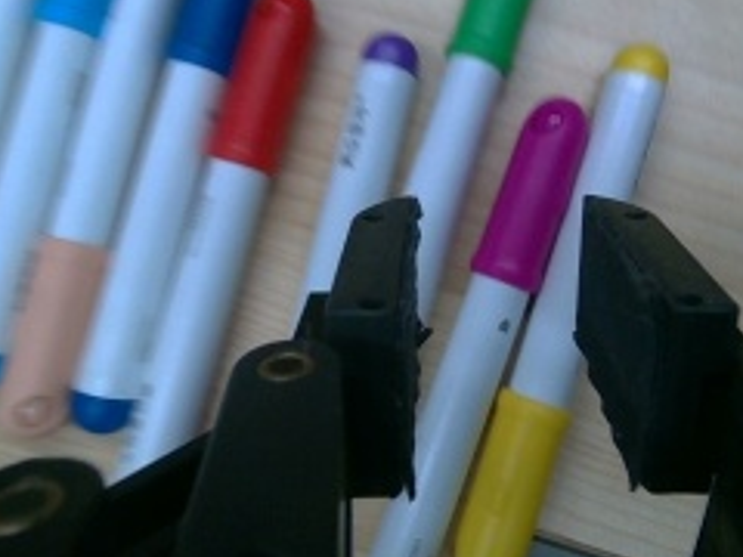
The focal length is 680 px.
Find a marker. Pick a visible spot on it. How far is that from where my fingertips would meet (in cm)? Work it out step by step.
Where the fingertips would meet: at (494, 243), depth: about 11.2 cm
Marker: at (509, 261), depth: about 16.0 cm
Forward = object depth - fingertip depth = 16.0 - 11.2 = 4.8 cm
Right of the fingertips: about 0.7 cm
Down from the fingertips: about 0.7 cm
Straight-line distance = sqrt(forward^2 + right^2 + down^2) = sqrt(4.8^2 + 0.7^2 + 0.7^2) = 4.9 cm
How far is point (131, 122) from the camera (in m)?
0.17
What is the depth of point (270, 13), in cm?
16.5
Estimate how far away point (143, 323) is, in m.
0.16
